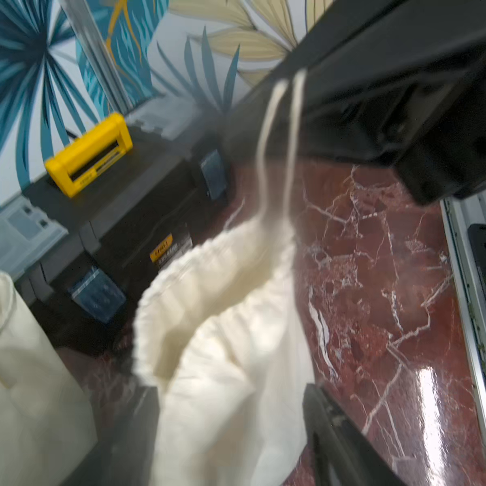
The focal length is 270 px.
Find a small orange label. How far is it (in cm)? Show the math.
Position in the image: (167, 241)
Edge pixels: (150, 260), (172, 237)
Size in the image = √((172 − 150)² + (260 − 237)²) = 32 px
Physical size ≈ 5.0 cm
Depth = focal length × physical size / size in the image = 270 × 5.0 / 32 = 42.2 cm
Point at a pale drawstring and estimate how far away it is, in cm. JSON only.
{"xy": [280, 88], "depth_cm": 9.3}
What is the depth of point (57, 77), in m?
0.555
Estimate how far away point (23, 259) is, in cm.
32.4
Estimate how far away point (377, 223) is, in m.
0.494
